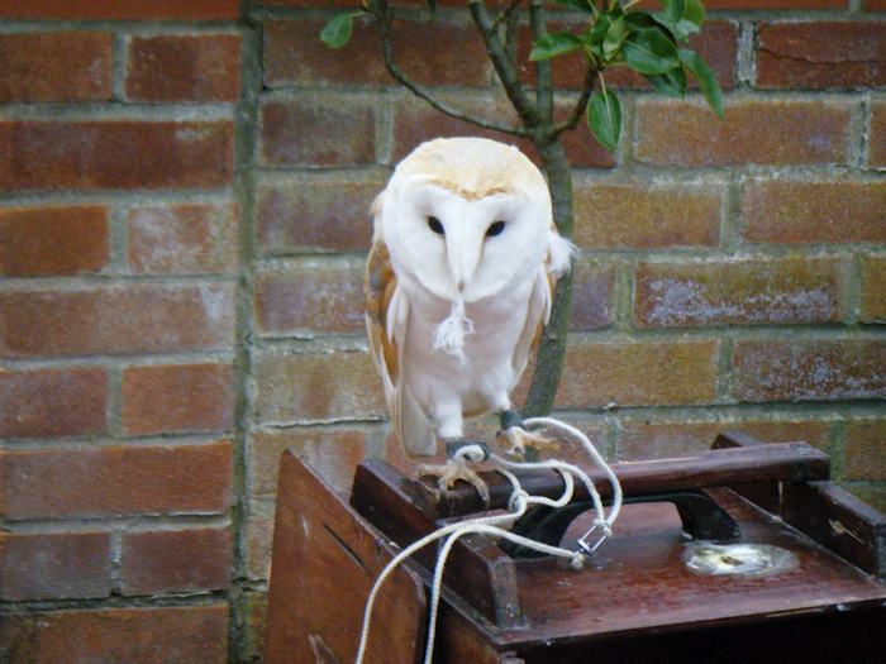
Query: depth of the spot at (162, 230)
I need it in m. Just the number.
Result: 2.52
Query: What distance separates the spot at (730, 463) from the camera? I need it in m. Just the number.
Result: 2.06
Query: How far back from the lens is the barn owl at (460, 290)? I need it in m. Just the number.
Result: 1.98
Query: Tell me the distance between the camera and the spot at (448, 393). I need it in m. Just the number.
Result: 2.16
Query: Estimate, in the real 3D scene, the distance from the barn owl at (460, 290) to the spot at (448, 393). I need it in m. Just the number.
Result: 0.20
